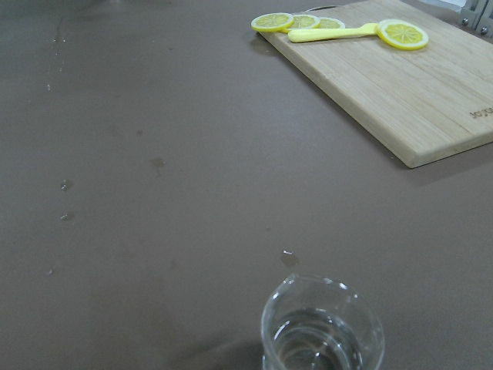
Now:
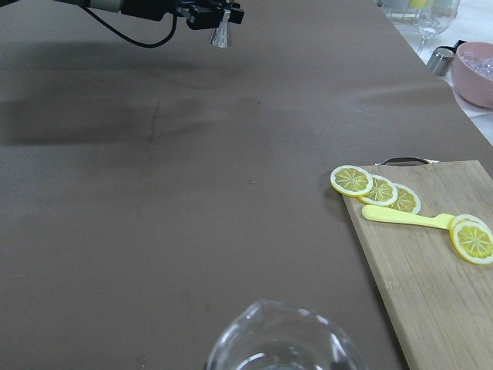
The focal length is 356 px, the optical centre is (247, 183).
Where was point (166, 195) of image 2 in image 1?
[79, 70]
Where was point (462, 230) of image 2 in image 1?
[389, 28]
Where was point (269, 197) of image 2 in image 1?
[193, 54]
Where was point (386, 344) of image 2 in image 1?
[340, 122]
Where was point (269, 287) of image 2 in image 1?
[206, 108]
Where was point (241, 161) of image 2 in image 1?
[158, 38]
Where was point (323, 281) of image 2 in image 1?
[263, 95]
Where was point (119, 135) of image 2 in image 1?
[20, 42]
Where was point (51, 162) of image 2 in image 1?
out of view
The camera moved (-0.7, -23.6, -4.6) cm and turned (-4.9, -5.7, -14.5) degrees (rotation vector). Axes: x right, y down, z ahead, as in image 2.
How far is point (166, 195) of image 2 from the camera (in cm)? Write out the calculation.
Same point in image 1: (79, 70)
Lens distortion: small
With the camera's turn undone = (79, 70) rotated by (4.9, 5.7, 14.5) degrees = (152, 6)
Parallax in y = 6 - 195 = -189 px
Pixels from centre = 6 - 183 = -177 px
Depth = (focal length * move down - pixels from centre * move ahead) / parallax = (356 * (-23.6) - (-177) * (-4.6)) / (-189) = (-8401.6 - 814.2) / (-189) = -9215.8 / (-189) = 48.8 cm
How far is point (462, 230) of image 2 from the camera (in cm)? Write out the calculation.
Same point in image 1: (389, 28)
Lens distortion: small
With the camera's turn undone = (389, 28) rotated by (4.9, 5.7, 14.5) degrees = (481, 31)
Parallax in y = 31 - 230 = -199 px
Pixels from centre = 31 - 183 = -152 px
Depth = (focal length * move down - pixels from centre * move ahead) / parallax = (356 * (-23.6) - (-152) * (-4.6)) / (-199) = (-8401.6 - 699.2) / (-199) = -9100.8 / (-199) = 45.7 cm
